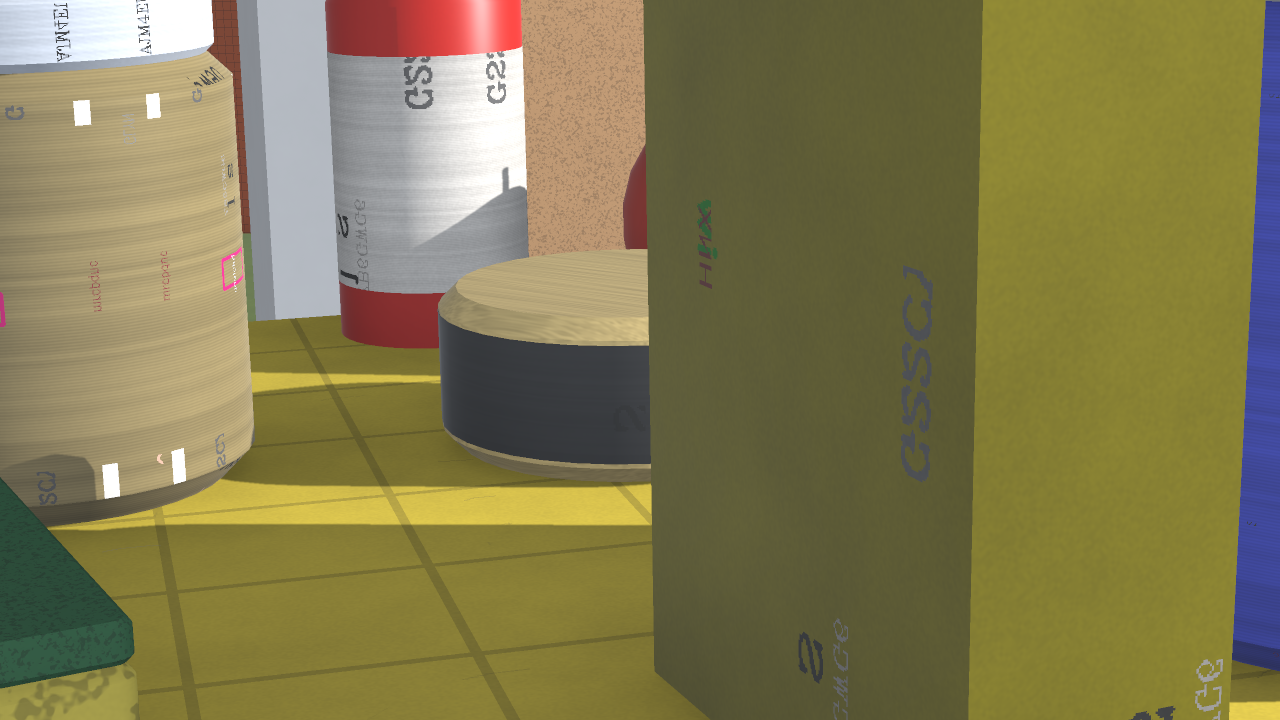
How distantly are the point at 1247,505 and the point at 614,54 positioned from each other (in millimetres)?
1510

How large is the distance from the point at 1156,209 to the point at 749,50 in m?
0.064

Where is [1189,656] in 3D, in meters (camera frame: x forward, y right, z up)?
(0.256, 0.067, -0.036)

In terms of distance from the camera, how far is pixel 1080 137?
234mm

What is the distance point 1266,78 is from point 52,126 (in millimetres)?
219

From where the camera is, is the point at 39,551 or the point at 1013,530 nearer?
the point at 1013,530

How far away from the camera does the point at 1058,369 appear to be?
0.786 feet

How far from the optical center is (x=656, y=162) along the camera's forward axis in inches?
12.30

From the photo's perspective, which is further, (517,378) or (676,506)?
(517,378)

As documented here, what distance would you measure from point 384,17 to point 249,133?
216.0 centimetres

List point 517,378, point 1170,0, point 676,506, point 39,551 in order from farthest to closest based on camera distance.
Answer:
point 517,378
point 676,506
point 39,551
point 1170,0

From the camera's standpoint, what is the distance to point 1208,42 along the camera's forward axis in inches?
9.38

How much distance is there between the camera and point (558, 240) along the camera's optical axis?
5.989 ft

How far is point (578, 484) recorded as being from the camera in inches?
17.25

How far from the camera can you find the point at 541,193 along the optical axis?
1.812 m

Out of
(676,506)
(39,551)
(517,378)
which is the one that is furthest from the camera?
(517,378)

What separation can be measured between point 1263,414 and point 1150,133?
3.78 inches

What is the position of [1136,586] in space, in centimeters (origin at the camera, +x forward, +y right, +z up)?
(25.0, 5.9, -2.7)

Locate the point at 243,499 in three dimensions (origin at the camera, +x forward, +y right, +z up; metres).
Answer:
(0.432, -0.081, -0.029)

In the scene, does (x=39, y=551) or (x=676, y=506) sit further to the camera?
(x=676, y=506)

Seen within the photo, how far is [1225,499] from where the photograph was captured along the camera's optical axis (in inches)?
9.96

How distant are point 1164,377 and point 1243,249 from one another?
1.8 centimetres

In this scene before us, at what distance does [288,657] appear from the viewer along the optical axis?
0.346m
